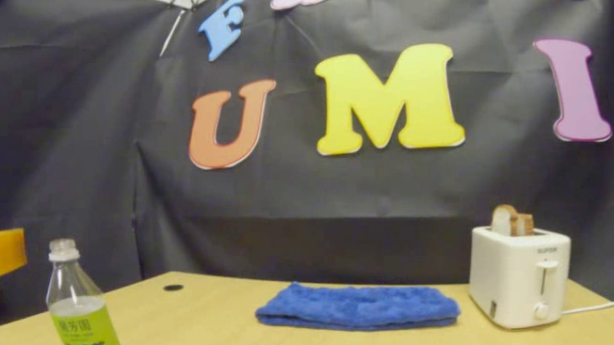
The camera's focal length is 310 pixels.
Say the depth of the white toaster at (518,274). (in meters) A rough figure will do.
Relative to the camera, the white toaster at (518,274) sits at a depth of 0.31 m.
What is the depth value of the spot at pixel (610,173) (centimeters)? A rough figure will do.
The spot at pixel (610,173) lies at roughly 39 cm from the camera.
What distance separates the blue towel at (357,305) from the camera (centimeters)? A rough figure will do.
The distance from the camera to the blue towel at (357,305) is 46 cm.
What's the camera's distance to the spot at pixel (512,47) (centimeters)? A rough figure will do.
The spot at pixel (512,47) appears at a camera distance of 56 cm.
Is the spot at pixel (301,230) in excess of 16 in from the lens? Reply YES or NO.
YES
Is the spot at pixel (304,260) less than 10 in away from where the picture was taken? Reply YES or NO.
NO
